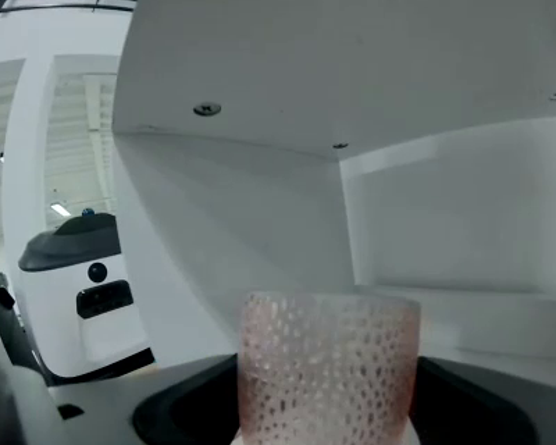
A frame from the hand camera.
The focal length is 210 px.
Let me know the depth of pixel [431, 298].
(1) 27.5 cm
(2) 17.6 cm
2
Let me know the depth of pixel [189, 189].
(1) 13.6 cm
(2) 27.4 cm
1
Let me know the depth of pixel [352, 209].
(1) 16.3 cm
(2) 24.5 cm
2
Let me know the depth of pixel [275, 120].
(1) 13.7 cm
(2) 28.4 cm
1
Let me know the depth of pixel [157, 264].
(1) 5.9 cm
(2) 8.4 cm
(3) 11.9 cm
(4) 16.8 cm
3
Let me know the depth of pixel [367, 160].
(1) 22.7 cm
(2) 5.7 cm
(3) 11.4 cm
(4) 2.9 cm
1
